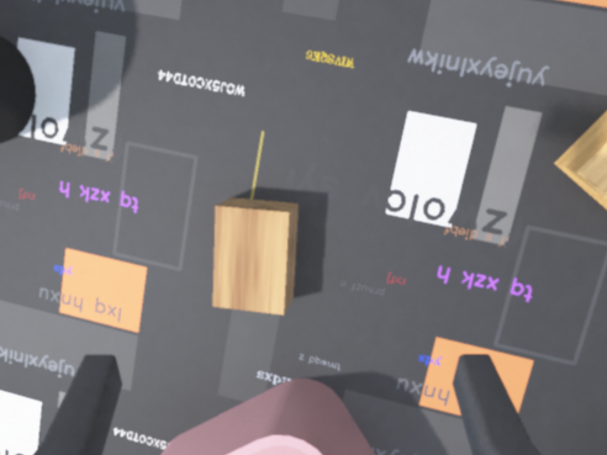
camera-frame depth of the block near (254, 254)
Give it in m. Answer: 0.240 meters
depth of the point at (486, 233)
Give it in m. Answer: 0.244 meters
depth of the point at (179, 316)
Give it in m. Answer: 0.275 meters
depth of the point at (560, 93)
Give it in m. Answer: 0.228 meters
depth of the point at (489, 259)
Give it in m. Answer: 0.246 meters
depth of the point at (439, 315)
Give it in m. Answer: 0.254 meters
